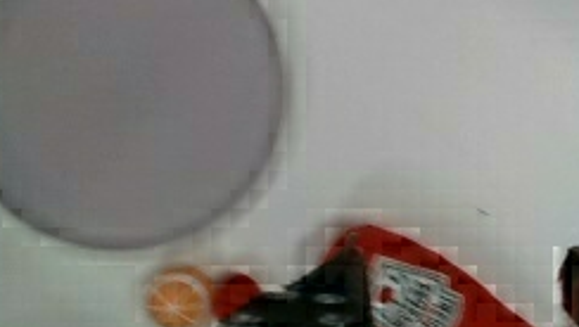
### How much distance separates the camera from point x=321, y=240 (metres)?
0.566 metres.

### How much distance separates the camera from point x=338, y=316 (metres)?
0.125 metres.

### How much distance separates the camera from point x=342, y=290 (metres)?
0.138 metres.

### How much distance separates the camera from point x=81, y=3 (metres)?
0.542 metres.

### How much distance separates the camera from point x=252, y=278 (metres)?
0.568 metres.

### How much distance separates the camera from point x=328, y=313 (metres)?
0.126 metres.

